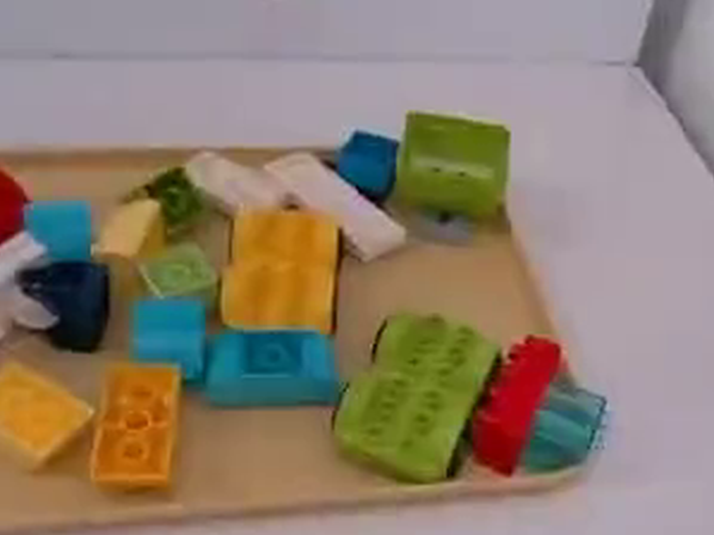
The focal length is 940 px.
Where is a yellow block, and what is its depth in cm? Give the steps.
Location: (17, 407)
Opposite edges: (3, 442), (47, 380)
Apparent span = √((47 - 3)² + (442 - 380)²) = 76 px
Real span ≈ 3.4 cm
Distance from the camera = focal length · real span / apparent span = 940 · 3.4 / 76 = 42.1 cm
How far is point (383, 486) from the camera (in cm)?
43.1
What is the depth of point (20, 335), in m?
0.461
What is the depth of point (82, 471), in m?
0.412
